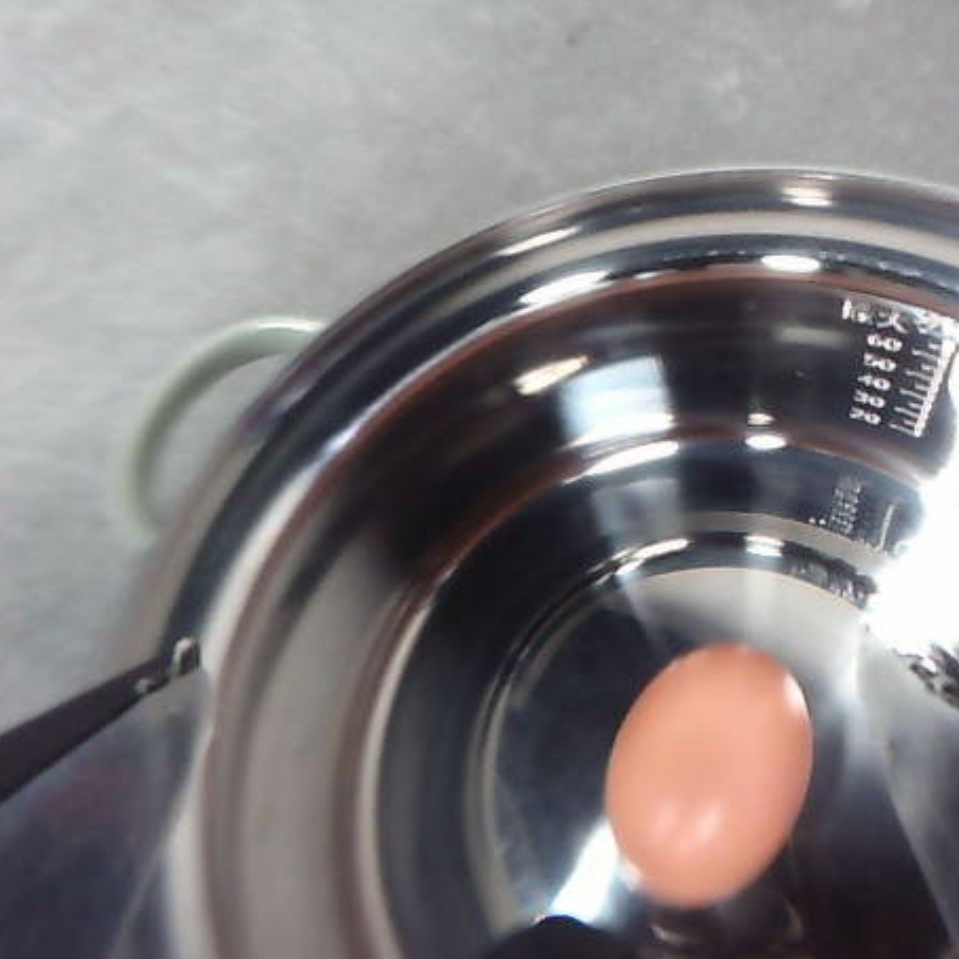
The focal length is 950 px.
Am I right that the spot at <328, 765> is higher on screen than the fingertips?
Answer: No.
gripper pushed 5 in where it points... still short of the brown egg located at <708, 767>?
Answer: No.
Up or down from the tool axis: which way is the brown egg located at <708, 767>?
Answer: Down.
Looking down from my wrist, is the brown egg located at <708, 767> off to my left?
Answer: No.
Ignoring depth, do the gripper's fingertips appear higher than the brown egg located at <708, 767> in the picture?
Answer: Yes.
